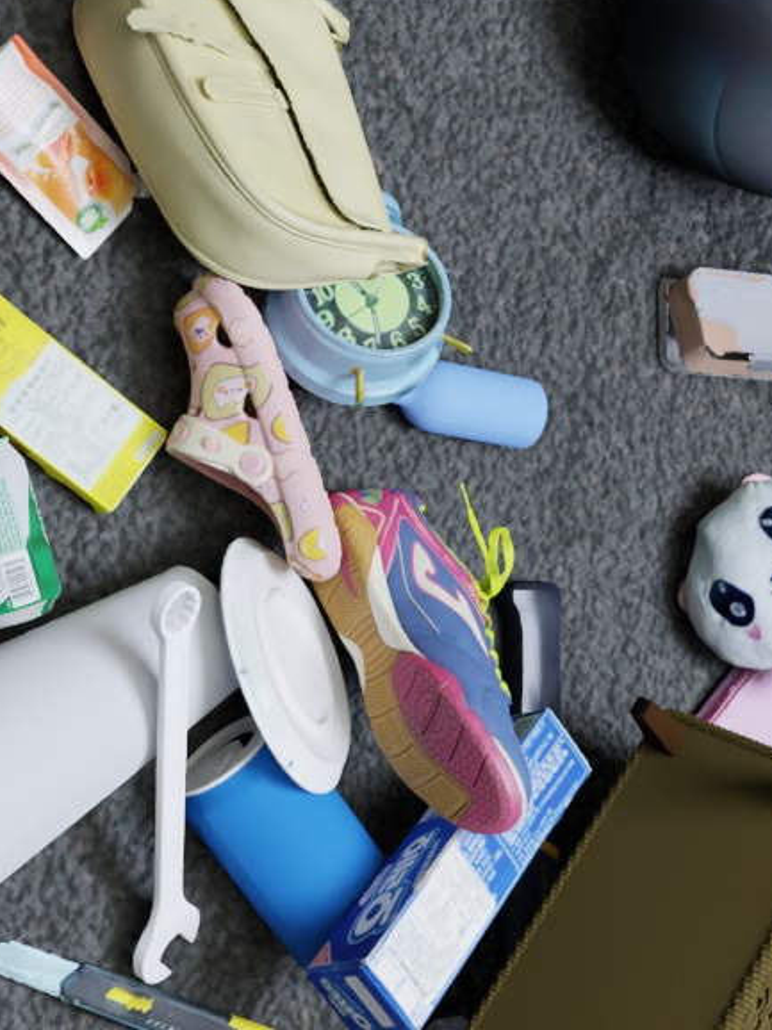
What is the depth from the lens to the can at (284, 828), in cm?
97.5
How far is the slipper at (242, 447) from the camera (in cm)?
97.8
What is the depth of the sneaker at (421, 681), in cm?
98.7
